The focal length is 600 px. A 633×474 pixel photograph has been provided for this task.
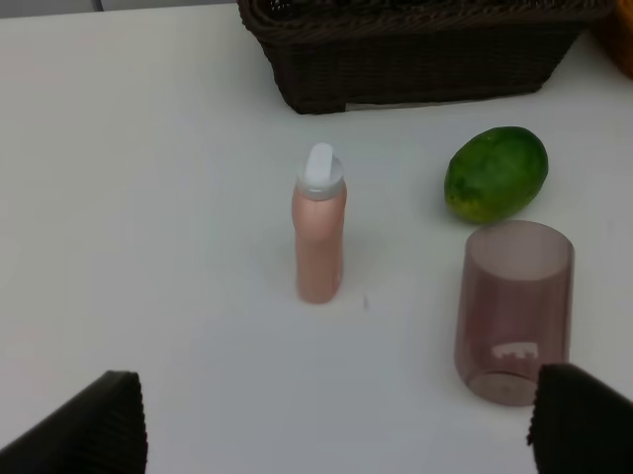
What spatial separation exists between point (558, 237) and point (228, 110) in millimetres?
306

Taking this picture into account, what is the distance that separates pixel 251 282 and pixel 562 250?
203 millimetres

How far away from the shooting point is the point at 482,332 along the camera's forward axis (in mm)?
336

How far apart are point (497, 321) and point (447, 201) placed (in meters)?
0.126

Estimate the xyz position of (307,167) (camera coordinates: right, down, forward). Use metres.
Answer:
(-0.004, -0.036, 0.335)

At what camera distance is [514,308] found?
0.337 metres

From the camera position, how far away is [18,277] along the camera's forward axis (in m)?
0.432

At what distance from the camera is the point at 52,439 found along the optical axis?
8.4 cm

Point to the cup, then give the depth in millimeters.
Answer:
(512,311), 336 millimeters

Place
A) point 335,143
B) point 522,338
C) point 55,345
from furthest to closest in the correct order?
point 335,143
point 55,345
point 522,338

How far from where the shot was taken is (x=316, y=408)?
36.5 cm

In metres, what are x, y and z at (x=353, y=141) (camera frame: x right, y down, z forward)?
(0.033, -0.077, 0.510)

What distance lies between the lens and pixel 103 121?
0.535 m

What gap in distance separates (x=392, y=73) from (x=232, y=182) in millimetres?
158

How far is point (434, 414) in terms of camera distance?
361mm

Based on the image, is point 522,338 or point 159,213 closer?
point 522,338

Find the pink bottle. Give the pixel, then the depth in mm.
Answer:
[318,232], 347 mm

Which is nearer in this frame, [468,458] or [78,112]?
[468,458]

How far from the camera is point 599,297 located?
40.7cm
